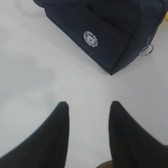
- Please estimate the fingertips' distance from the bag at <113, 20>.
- ~20.7 centimeters
